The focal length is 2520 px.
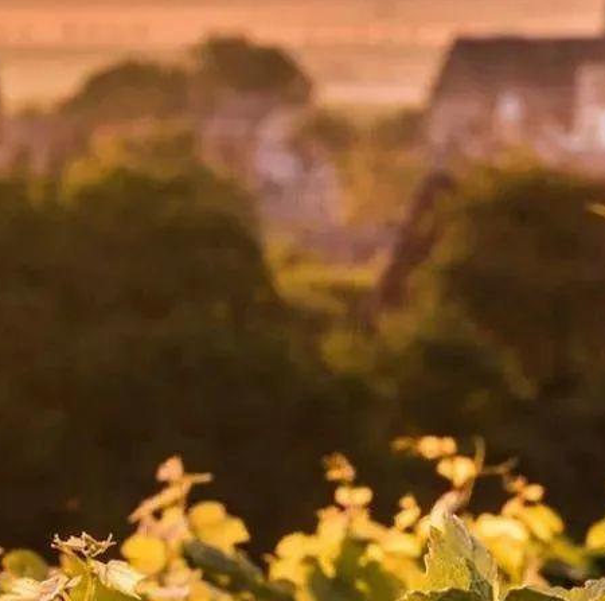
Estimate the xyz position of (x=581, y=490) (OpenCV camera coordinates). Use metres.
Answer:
(3.79, 2.58, 34.47)

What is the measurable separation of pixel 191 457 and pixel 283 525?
4.73 feet

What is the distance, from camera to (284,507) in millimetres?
31483

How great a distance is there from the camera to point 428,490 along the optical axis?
3363 cm

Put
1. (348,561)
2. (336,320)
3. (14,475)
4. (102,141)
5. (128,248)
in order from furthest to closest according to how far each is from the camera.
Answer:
(102,141), (336,320), (128,248), (14,475), (348,561)

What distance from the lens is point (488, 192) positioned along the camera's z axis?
4478cm

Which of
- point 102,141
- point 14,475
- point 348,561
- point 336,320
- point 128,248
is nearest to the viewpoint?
point 348,561

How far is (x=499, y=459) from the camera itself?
109ft

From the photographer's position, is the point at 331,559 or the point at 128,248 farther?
the point at 128,248

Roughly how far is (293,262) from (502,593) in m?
60.0

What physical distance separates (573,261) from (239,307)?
8994 millimetres

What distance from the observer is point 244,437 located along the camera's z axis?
31.9 meters

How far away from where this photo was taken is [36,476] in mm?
30408

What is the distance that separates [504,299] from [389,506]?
14.1 metres

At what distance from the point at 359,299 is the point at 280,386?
23378 mm

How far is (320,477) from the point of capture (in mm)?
31730

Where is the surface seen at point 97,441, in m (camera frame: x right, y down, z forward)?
(-2.61, 1.80, 31.98)

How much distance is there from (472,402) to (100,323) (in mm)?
5974

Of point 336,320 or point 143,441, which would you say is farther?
point 336,320

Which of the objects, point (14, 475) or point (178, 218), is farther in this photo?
point (178, 218)

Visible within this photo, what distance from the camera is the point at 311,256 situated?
68.8 meters

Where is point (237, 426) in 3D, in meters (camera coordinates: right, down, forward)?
(-0.82, 1.60, 31.90)

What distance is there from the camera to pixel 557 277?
43.0 meters
